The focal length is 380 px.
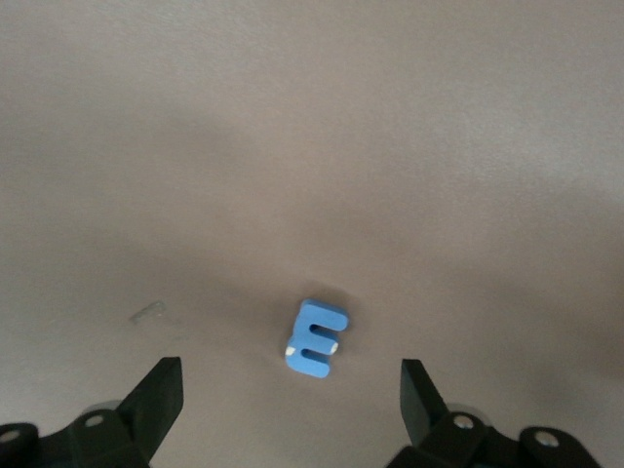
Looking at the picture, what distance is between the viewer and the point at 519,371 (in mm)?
194

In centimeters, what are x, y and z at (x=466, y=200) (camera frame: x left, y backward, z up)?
(-7.1, -17.6, 1.8)

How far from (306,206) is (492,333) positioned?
114 millimetres

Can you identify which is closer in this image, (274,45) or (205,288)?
(274,45)

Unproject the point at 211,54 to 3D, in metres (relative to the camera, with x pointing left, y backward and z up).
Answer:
(0.045, -0.164, 0.080)

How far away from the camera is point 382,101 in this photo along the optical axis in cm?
16.7

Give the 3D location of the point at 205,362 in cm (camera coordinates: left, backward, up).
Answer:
(5.7, -19.5, -6.4)

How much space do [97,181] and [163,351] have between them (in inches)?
3.53

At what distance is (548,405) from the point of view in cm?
19.8

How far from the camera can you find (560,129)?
0.553ft

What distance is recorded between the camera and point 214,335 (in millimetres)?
192

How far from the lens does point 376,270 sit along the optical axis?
183 millimetres

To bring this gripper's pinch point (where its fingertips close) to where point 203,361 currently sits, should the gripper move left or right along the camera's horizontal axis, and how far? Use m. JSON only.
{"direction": "left", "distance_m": 0.047}

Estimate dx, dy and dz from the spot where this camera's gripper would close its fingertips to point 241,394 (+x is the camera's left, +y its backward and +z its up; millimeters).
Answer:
(29, -34, -20)

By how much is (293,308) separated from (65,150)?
13.0 centimetres

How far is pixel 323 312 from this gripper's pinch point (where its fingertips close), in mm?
34

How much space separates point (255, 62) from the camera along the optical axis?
16.4cm

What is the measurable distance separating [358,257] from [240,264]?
5.7 centimetres

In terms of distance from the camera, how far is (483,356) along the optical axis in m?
0.192

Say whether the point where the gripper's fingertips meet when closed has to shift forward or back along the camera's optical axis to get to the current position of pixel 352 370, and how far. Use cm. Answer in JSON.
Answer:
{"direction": "forward", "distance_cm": 3.1}

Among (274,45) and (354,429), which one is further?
(354,429)

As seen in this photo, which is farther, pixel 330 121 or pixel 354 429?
pixel 354 429

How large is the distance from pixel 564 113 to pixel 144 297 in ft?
0.704

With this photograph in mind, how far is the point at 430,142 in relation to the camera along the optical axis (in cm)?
17.0

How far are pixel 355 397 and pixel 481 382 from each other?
66mm
